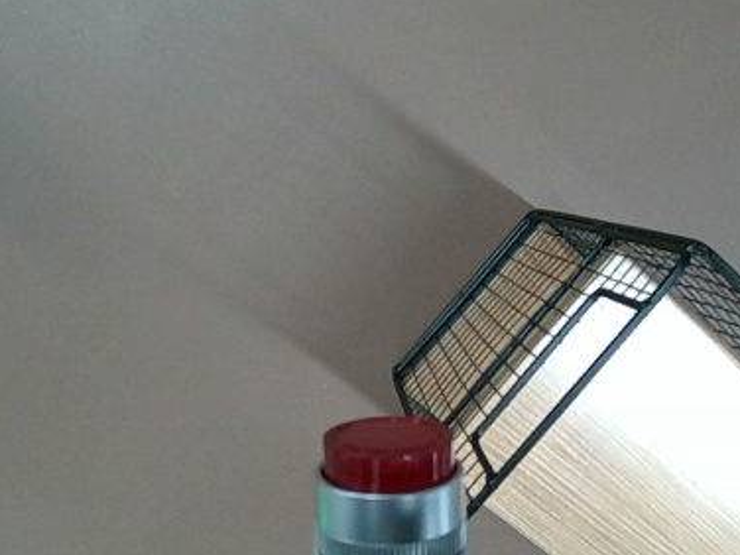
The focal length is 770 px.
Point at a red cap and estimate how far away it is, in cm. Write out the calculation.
Pixel: (372, 455)
Opposite edges: (325, 454), (453, 454)
Span in pixels = 453 - 325 = 128 px
Physical span ≈ 2.2 cm
Depth = focal length · physical span / span in pixels = 770 · 2.2 / 128 = 13.2 cm
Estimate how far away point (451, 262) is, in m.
0.54
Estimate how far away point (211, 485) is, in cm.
55.7
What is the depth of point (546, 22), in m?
0.51
